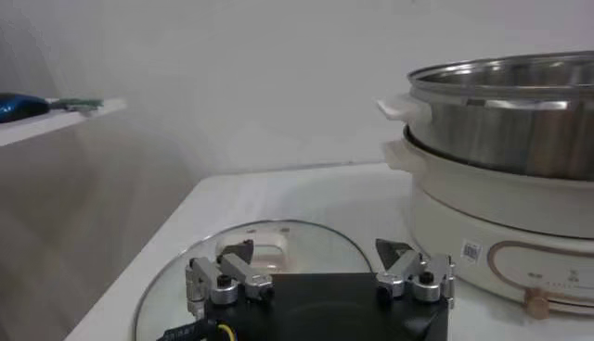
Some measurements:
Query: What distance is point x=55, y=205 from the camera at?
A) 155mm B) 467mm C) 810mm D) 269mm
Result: C) 810mm
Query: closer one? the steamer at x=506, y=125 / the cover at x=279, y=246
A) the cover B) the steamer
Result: B) the steamer
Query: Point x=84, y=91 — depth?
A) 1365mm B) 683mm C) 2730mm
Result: B) 683mm
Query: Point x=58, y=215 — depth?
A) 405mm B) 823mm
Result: B) 823mm
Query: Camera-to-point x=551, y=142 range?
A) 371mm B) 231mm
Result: B) 231mm
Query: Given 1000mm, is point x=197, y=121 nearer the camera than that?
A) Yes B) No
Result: A) Yes
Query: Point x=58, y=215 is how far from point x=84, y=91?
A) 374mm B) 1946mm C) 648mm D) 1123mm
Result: A) 374mm
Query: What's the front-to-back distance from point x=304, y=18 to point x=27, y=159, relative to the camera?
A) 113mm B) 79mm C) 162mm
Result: C) 162mm
